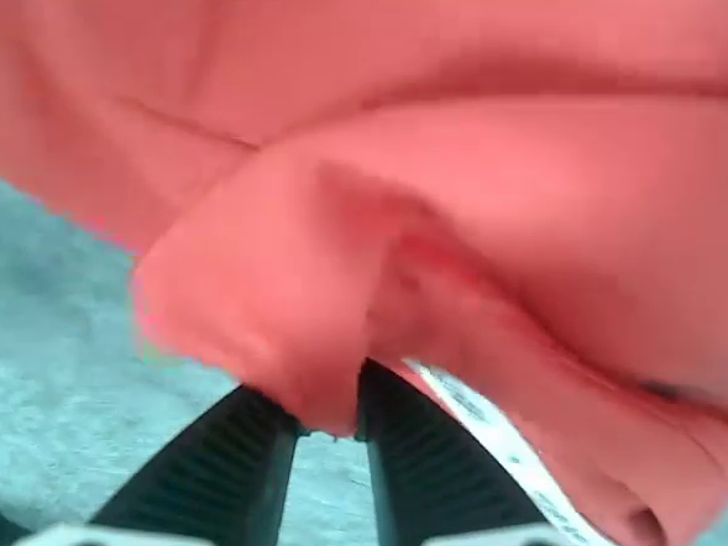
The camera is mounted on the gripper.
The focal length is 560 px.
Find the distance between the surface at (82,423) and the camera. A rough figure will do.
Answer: 20 cm
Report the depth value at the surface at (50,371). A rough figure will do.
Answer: 18 cm
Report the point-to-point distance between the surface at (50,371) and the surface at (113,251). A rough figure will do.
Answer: 6 cm
